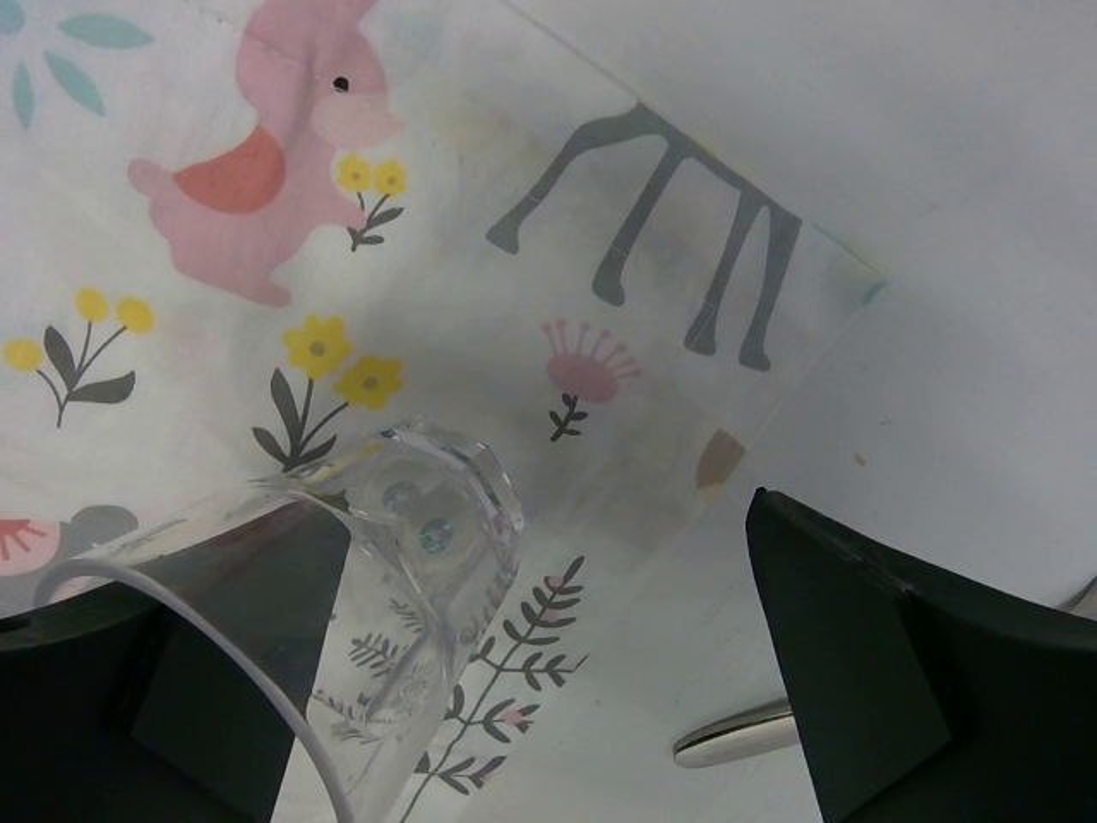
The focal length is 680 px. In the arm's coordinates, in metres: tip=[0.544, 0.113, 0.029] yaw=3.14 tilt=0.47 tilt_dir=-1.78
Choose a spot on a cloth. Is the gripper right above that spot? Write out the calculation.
Cloth: pixel (355, 215)
Spot straight below the gripper: (536, 467)
Offset right in the image ~ -0.036 m
Offset up in the image ~ 0.061 m
Image right, in the arm's axes = (cos(yaw), sin(yaw)) = (cos(3.14), sin(3.14)) = (-1.000, 0.002)
Image up, in the arm's axes = (-sin(yaw), cos(yaw)) = (-0.002, -1.000)
Move = offset right * image right + offset up * image up = -0.036 * (-1.000, 0.002) + 0.061 * (-0.002, -1.000) = (0.036, -0.061) m
Goal = tip + move = (0.544, 0.113) + (0.036, -0.061) = (0.580, 0.052) m
Length of the move = sqrt(0.036**2 + (-0.061)**2) = 0.071 m
Lined up (within 0.02 m)? 0.071 >= 0.02, so no
